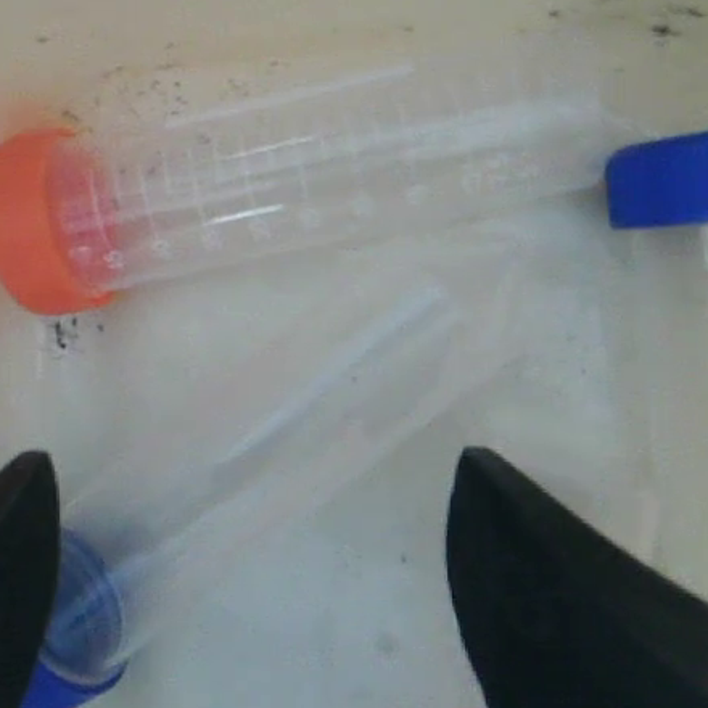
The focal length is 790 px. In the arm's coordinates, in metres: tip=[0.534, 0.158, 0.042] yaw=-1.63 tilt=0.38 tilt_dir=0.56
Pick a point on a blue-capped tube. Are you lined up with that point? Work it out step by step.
Blue-capped tube: at (277, 428)
Spot straight below the gripper: (298, 445)
Gap right in the image ≈ -0.004 m
Gap up in the image ≈ 0.004 m
Image right, in the arm's axes = (cos(yaw), sin(yaw)) = (cos(-1.63), sin(-1.63)) = (-0.059, -0.998)
Image up, in the arm's axes = (-sin(yaw), cos(yaw)) = (0.998, -0.059)
Move = gap right × image right + gap up × image up = -0.004 × (-0.059, -0.998) + 0.004 × (0.998, -0.059) = (0.004, 0.004) m
Goal = tip + move = (0.534, 0.158) + (0.004, 0.004) = (0.538, 0.162) m
Length of the move = √(0.004² + 0.004²) = 0.006 m
Lined up (within 0.02 m)? 0.006 < 0.02, so yes
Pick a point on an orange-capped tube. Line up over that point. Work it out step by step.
Orange-capped tube: at (293, 185)
Spot straight below the gripper: (298, 445)
Gap right in the image ≈ -0.001 m
Gap up in the image ≈ 0.052 m
Image right, in the arm's axes = (cos(yaw), sin(yaw)) = (cos(-1.63), sin(-1.63)) = (-0.059, -0.998)
Image up, in the arm's axes = (-sin(yaw), cos(yaw)) = (0.998, -0.059)
Move = gap right × image right + gap up × image up = -0.001 × (-0.059, -0.998) + 0.052 × (0.998, -0.059) = (0.052, -0.002) m
Goal = tip + move = (0.534, 0.158) + (0.052, -0.002) = (0.586, 0.156) m
Length of the move = √(0.052² + (-0.002)²) = 0.052 m
Lined up before moving (within 0.02 m)? 0.052 ≥ 0.02, so no
